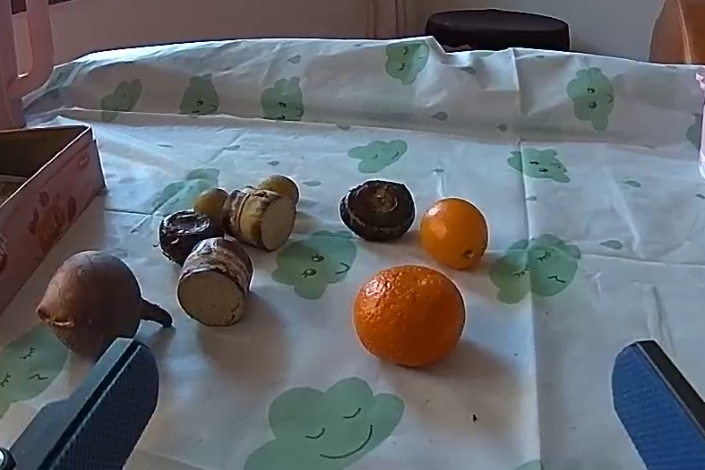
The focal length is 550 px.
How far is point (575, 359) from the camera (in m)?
0.220
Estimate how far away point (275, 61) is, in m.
0.529
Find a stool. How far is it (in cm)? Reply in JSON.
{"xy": [459, 27], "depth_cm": 208.4}
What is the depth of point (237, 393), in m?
0.206
